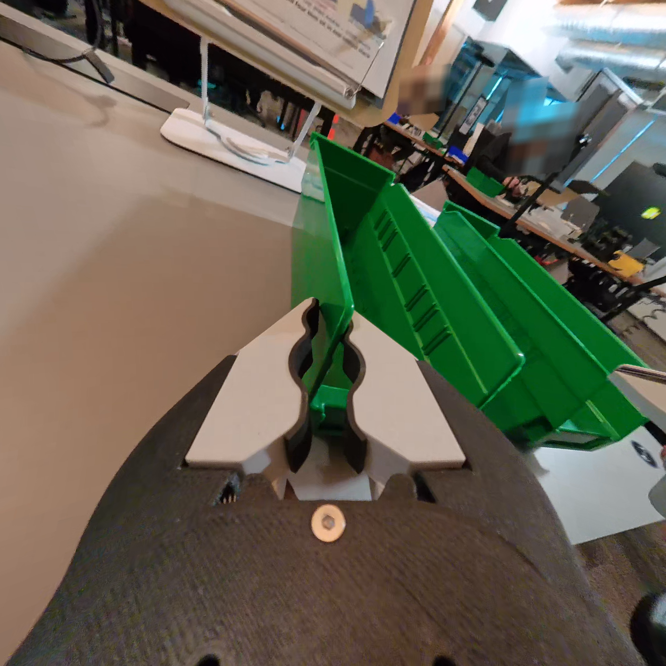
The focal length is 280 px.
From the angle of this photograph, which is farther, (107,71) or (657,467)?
(107,71)

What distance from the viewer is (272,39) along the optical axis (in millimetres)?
310

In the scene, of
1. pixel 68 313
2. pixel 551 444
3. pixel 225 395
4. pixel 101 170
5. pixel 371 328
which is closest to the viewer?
pixel 225 395

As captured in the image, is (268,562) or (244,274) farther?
(244,274)

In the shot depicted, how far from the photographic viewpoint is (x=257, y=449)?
6.7cm

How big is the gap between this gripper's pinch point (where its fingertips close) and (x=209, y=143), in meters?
0.411

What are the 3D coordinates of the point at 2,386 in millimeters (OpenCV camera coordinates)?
(-151, 24, 128)

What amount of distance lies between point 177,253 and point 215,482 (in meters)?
0.226

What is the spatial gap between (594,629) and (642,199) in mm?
6973

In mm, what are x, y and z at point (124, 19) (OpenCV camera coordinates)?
(-1066, -1603, 1431)

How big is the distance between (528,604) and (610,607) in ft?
5.606

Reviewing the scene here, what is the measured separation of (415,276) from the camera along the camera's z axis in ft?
0.719

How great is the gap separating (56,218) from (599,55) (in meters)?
7.962

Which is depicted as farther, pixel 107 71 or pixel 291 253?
pixel 107 71

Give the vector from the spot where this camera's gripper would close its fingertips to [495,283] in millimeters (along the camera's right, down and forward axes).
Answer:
(158, -33, 118)

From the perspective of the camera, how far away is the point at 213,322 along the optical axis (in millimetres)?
204

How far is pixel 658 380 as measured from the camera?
0.139 meters

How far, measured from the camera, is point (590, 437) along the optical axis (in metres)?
0.236

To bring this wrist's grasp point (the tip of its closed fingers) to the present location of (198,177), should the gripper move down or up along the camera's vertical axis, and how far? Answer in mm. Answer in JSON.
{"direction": "up", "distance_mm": 172}

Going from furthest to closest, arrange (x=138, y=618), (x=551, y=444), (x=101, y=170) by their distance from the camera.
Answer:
(x=101, y=170)
(x=551, y=444)
(x=138, y=618)

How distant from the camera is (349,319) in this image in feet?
0.386

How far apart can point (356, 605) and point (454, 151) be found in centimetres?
524.5

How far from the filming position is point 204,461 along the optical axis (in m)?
0.064

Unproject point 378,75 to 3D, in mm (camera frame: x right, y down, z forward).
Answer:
(58, -326, 354)

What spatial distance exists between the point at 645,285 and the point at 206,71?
4030 millimetres

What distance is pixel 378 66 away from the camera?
13.77 inches

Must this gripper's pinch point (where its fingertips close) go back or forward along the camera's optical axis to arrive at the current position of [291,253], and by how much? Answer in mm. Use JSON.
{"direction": "forward", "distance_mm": 156}
